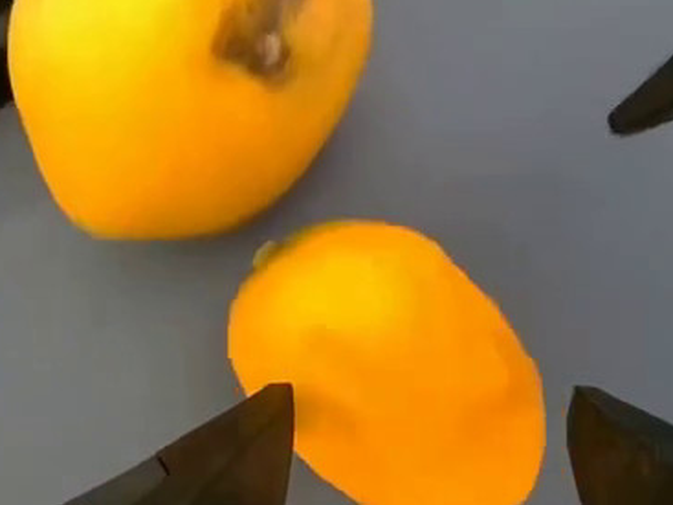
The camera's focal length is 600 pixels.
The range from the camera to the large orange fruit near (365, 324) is 110 mm.
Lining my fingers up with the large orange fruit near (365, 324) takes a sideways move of 9 mm to the left.
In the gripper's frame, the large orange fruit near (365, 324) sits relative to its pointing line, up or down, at 16 mm up.
